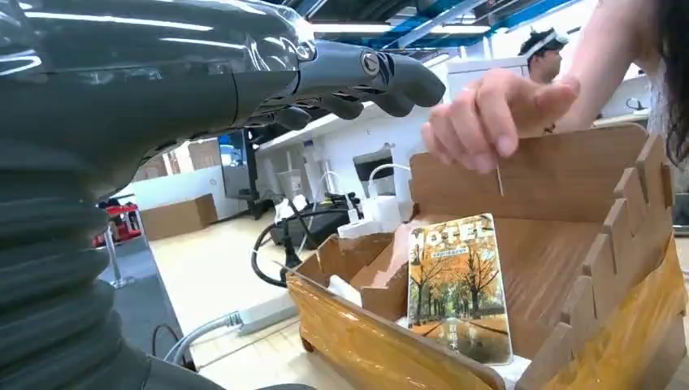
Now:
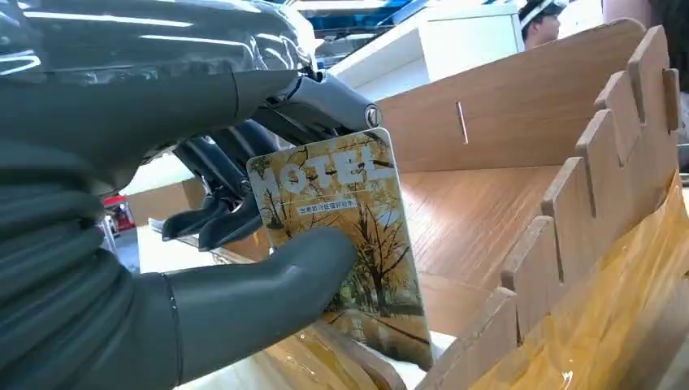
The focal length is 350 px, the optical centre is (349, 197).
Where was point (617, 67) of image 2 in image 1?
[624, 152]
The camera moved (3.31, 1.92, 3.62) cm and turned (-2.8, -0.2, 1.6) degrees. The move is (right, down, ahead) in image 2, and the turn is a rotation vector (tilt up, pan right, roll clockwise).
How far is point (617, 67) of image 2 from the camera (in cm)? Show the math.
Same point in image 1: (624, 152)
Lens distortion: small
With the camera's turn undone = (624, 152) rotated by (2.8, 0.2, -1.6) degrees = (627, 127)
Disparity in y = 127 − 67 = 60 px
Pixels from centre = 127 − 197 = -70 px
Depth = (focal length × move down − pixels from centre × move ahead) ÷ disparity = (350 × 1.92 − (-70) × 3.62) ÷ 60 = (672 − (-253.4)) ÷ 60 = 925.4 ÷ 60 = 15.4 cm
